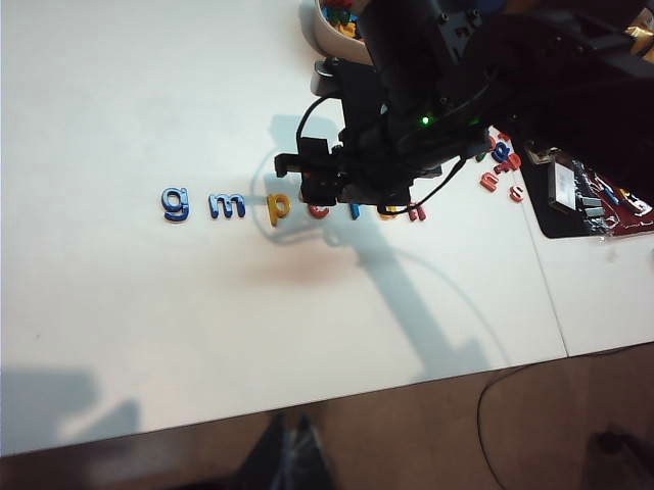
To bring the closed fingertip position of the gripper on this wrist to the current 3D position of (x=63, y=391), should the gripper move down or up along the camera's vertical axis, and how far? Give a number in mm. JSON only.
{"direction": "down", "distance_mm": 73}

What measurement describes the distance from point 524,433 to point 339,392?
1.175 m

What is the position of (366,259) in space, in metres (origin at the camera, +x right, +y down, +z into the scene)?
(0.034, 0.015, 0.509)

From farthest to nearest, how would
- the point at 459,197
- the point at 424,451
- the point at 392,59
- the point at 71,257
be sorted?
the point at 424,451 → the point at 459,197 → the point at 71,257 → the point at 392,59

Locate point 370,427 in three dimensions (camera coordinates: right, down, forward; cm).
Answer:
(9.0, 47.2, 121.0)

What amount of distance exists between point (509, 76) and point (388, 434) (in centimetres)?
114.3

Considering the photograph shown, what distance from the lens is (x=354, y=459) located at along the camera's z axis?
116.7 cm

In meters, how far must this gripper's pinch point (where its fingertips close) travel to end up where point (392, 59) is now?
0.267

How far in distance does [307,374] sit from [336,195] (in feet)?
0.560

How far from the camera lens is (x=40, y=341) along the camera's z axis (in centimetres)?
35.9

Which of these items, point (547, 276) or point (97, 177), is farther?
point (547, 276)

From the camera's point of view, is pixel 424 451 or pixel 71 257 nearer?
pixel 71 257

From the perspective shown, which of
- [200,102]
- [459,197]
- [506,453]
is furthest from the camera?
[506,453]

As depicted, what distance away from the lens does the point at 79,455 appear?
3.121 ft

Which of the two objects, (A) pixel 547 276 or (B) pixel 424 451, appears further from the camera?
(B) pixel 424 451

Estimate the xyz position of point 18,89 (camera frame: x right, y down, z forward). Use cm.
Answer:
(-28.5, -14.1, 41.7)

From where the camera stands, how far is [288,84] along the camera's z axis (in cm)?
54.8

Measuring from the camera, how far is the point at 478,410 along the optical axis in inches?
53.20

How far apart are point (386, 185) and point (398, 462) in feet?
3.390

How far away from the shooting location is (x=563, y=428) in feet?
4.774

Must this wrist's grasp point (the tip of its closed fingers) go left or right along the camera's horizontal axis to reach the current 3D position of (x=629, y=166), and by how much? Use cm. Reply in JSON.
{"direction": "right", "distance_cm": 14.8}

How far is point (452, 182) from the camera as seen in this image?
0.606 metres

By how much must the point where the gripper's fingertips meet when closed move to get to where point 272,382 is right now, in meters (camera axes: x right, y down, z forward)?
(-0.048, 0.086, 0.326)

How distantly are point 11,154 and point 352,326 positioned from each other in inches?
13.48

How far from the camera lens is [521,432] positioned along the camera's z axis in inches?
54.52

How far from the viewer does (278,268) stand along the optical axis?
0.462m

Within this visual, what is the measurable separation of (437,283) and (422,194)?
115 mm
